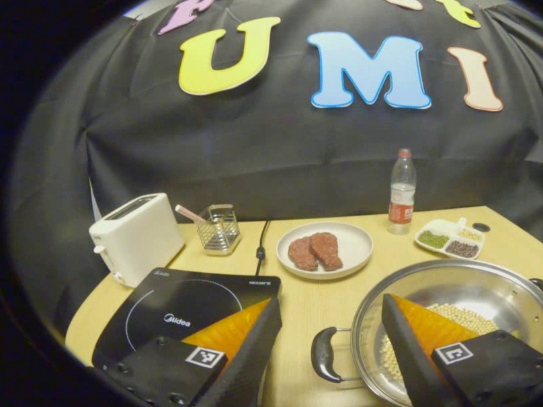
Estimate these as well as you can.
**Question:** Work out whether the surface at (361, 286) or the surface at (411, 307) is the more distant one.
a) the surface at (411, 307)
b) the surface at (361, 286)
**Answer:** b

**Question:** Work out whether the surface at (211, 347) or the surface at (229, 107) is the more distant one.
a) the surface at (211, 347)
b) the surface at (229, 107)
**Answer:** b

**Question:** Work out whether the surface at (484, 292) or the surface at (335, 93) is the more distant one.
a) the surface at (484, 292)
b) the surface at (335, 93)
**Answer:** b

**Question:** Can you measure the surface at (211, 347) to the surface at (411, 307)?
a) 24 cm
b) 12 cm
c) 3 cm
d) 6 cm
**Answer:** b

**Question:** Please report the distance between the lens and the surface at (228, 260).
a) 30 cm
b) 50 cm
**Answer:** b

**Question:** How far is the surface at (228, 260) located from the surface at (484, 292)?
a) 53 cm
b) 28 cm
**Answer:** a

